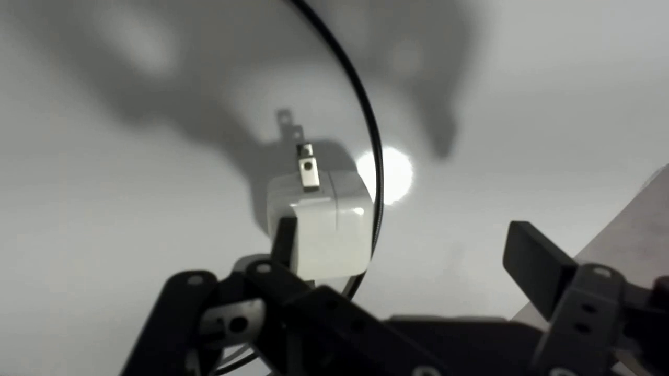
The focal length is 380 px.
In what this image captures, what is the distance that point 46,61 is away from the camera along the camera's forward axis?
0.143m

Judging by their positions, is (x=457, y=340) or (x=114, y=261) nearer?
(x=457, y=340)

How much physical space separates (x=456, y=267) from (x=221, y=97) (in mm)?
164

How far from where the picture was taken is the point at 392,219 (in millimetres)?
207

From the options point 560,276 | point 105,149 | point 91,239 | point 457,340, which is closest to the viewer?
point 457,340

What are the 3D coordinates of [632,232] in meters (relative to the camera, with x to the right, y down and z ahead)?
(0.177, 0.025, 0.228)

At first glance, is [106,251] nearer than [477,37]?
No

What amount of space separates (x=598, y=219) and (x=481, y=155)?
0.094m

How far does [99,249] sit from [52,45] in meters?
0.095

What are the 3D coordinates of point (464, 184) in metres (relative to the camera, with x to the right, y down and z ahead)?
(0.069, -0.003, 0.203)

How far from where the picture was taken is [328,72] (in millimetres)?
163

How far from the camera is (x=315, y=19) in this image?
14.9cm

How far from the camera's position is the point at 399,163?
0.190 metres

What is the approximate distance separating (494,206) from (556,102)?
0.061 meters

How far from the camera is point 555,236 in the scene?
0.231 m

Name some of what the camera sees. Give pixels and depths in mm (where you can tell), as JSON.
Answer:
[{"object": "white adapter block", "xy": [332, 239], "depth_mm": 171}, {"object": "cable", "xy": [379, 177]}]

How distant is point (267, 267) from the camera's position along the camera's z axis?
115mm

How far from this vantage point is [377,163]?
0.614 feet
